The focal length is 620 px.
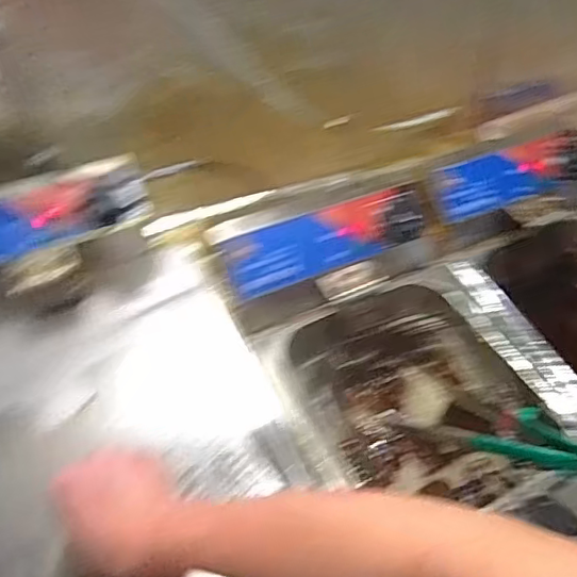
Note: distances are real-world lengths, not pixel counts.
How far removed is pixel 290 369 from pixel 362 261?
0.162m

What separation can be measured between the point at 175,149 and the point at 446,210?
0.415 m

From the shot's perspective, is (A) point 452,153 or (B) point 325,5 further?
(A) point 452,153

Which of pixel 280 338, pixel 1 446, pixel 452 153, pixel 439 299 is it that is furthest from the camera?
pixel 452 153

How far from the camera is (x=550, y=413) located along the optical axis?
656 millimetres

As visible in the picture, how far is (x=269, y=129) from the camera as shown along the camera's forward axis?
99.6 centimetres

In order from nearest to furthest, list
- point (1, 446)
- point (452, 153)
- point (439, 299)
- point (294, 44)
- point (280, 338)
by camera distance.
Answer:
point (1, 446) < point (280, 338) < point (439, 299) < point (294, 44) < point (452, 153)

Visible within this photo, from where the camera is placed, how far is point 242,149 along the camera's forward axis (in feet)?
3.270

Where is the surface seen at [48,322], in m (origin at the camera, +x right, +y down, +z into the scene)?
(-0.281, 0.039, 0.802)

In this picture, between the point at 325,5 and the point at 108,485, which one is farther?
the point at 325,5

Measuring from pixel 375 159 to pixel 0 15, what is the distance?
596 mm

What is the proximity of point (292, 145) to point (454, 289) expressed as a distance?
1.302 ft

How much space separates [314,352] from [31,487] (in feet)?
1.118

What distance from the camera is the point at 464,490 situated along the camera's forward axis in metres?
0.659

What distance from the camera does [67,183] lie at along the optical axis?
808 mm

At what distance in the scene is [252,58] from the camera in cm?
92.6

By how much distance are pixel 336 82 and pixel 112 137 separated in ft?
1.168

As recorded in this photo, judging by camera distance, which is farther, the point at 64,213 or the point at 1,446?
the point at 64,213

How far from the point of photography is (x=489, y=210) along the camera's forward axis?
822mm

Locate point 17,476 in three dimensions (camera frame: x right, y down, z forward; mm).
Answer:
(-241, 171, 615)

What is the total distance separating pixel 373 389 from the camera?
2.546ft

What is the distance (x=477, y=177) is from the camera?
83.0 centimetres

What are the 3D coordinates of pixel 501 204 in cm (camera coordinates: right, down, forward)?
(29.8, -11.7, 82.2)
